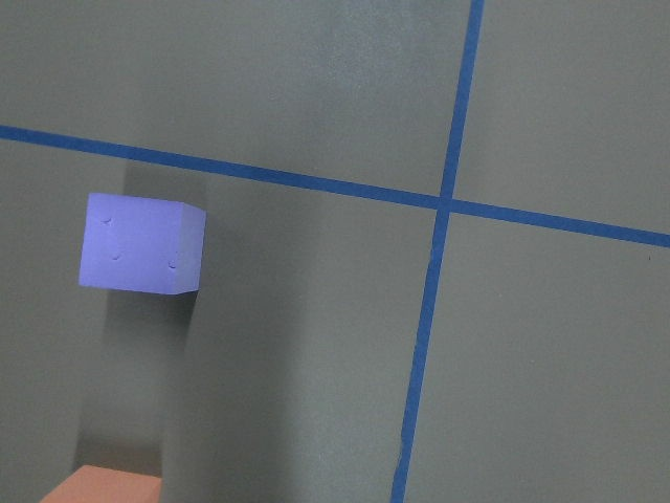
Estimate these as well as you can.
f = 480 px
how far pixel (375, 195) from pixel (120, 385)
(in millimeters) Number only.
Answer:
241
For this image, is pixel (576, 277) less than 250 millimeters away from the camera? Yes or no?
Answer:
No.
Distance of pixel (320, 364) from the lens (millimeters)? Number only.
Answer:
369
